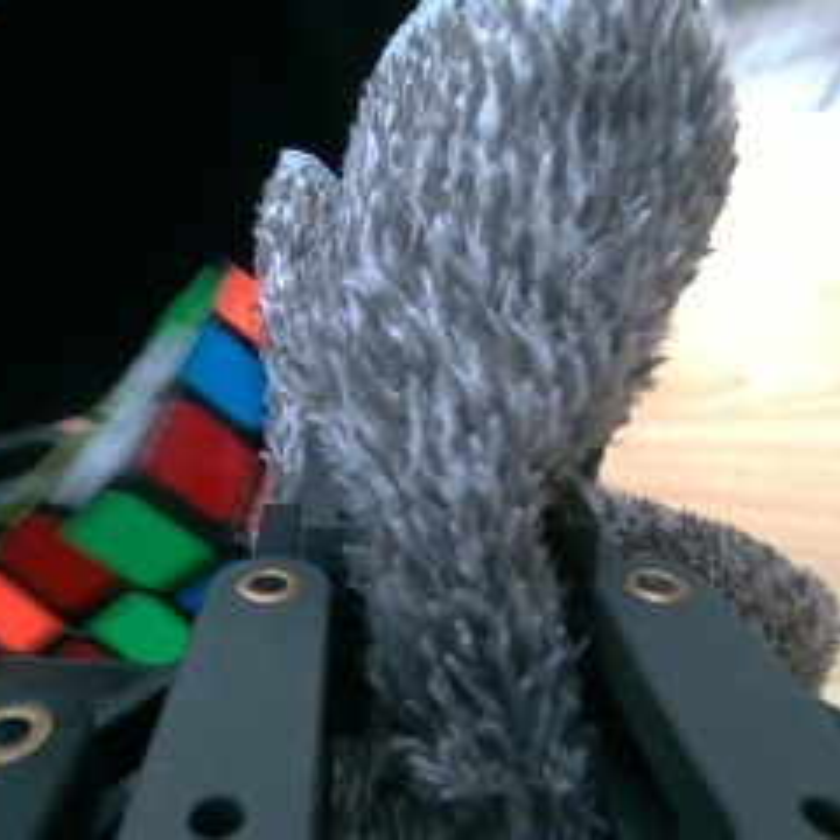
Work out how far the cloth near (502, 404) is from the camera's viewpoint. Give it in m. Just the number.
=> 0.071
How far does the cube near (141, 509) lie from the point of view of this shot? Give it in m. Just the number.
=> 0.106
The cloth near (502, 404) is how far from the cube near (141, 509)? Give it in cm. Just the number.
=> 5.8
